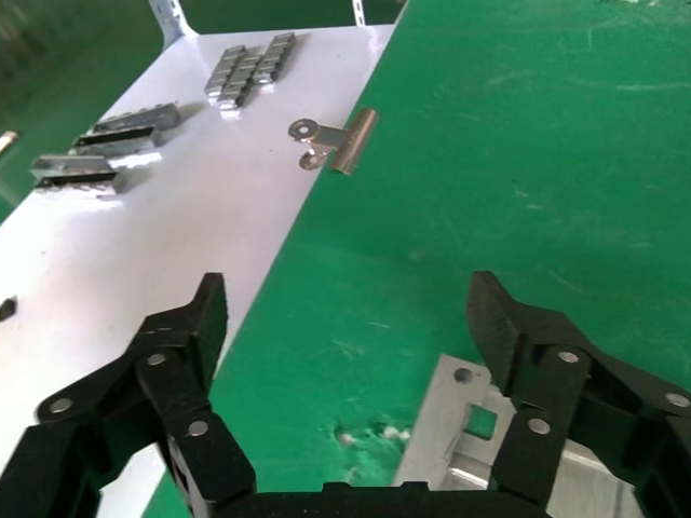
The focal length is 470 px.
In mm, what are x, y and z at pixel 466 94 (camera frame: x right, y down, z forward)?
(96, -132, 383)

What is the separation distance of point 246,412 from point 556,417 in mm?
192

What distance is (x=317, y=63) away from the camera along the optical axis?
676 millimetres

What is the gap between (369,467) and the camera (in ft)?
0.737

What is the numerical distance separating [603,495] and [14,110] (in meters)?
3.114

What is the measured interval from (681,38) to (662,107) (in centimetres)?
8.8

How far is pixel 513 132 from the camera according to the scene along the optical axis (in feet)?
1.139

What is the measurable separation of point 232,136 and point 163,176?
10.3cm

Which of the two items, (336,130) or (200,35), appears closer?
(336,130)

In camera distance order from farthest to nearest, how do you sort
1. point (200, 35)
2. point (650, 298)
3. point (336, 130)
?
point (200, 35), point (336, 130), point (650, 298)

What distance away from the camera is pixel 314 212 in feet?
1.094

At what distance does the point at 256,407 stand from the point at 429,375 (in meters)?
0.095

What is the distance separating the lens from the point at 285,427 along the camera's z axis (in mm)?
243

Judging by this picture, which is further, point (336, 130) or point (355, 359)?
point (336, 130)

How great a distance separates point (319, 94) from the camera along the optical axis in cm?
62.9

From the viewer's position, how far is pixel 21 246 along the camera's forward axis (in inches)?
22.41

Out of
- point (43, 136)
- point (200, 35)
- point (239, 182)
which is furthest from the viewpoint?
point (43, 136)

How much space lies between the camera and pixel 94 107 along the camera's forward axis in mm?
2322

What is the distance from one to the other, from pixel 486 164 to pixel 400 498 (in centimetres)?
29.4

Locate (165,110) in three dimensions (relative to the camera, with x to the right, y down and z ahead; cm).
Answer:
(-25.2, -20.8, 64.4)

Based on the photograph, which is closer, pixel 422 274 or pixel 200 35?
pixel 422 274

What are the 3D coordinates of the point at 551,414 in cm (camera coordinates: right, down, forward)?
(4.0, 3.1, 9.4)

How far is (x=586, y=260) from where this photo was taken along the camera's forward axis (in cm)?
27.3
